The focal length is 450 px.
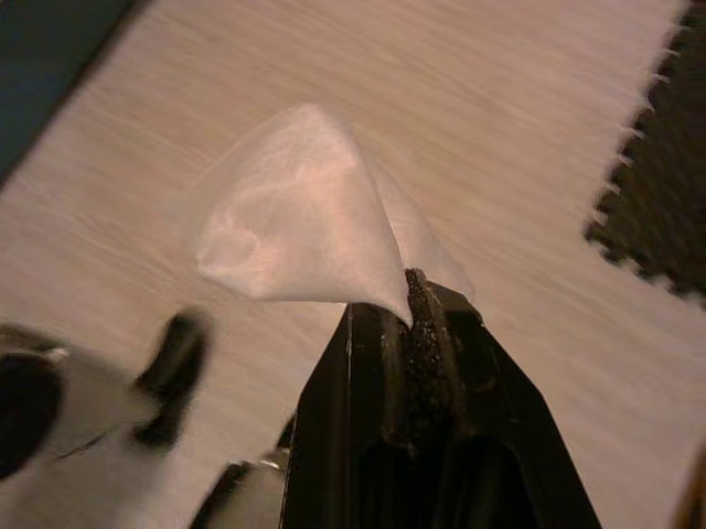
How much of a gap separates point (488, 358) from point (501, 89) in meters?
0.841

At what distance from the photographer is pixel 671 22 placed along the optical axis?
80.9 cm

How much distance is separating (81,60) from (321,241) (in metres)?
0.932

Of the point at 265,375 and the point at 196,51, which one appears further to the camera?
the point at 196,51

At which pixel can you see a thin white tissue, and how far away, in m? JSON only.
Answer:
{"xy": [298, 215], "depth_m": 0.102}

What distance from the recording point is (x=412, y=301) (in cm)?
8.0

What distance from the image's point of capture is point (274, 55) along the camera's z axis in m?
0.832

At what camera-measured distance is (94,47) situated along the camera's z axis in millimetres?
824

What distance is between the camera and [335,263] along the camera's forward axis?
8.9cm

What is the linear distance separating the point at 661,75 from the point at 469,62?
0.335 meters

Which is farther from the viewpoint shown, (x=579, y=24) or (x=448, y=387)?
(x=579, y=24)

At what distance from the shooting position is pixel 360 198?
9.6 cm

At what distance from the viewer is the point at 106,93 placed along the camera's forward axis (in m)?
0.823

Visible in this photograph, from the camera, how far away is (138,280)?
2.185ft

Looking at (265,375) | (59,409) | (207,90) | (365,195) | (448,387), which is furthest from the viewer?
(207,90)

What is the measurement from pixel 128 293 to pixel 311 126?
0.640m

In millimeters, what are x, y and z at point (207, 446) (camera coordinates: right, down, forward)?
(-192, 253, 605)

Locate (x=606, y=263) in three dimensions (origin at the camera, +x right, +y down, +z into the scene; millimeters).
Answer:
(390, 5, 676)
